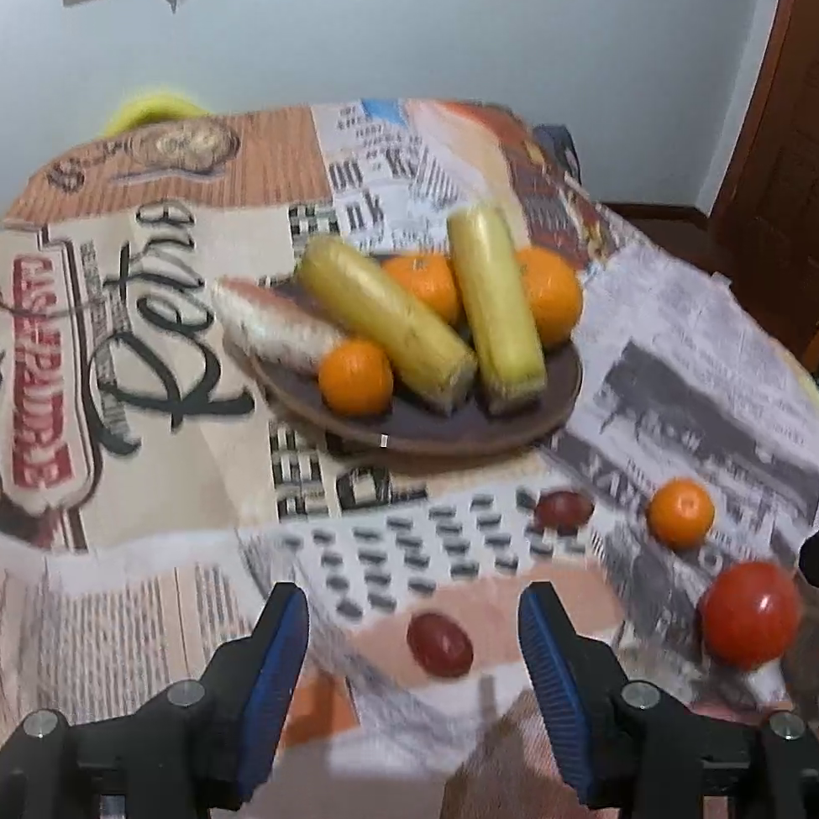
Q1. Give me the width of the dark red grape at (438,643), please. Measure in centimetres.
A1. 2.4

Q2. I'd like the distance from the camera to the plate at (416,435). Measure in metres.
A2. 0.242

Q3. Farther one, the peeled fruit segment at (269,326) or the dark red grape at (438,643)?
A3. peeled fruit segment

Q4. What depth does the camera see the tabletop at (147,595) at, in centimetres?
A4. 19.3

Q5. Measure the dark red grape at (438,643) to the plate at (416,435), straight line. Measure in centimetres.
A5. 10.0

